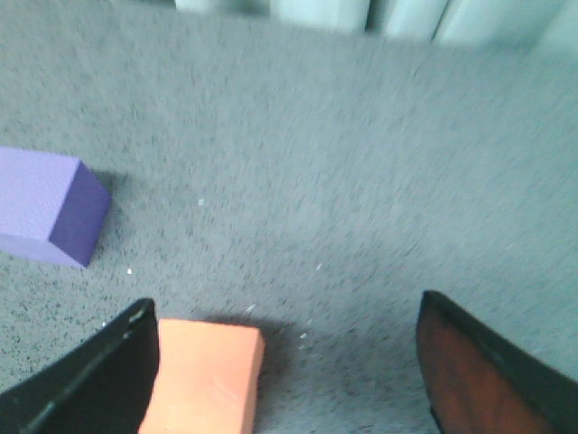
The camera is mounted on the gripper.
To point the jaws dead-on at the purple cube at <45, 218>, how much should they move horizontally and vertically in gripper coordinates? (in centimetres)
Go 16 centimetres to the left and 4 centimetres down.

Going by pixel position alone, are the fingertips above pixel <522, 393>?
Yes.

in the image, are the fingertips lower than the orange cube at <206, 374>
No.

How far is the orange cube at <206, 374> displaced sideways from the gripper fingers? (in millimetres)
Estimate: 48 millimetres to the left.

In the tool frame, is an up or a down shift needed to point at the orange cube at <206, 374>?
To aim directly at the orange cube at <206, 374>, the end effector must shift, in its own frame, down.

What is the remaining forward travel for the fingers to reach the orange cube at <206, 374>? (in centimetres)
Roughly 10 centimetres ahead of the tips.

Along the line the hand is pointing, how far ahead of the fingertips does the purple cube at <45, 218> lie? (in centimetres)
The purple cube at <45, 218> is 17 centimetres ahead.

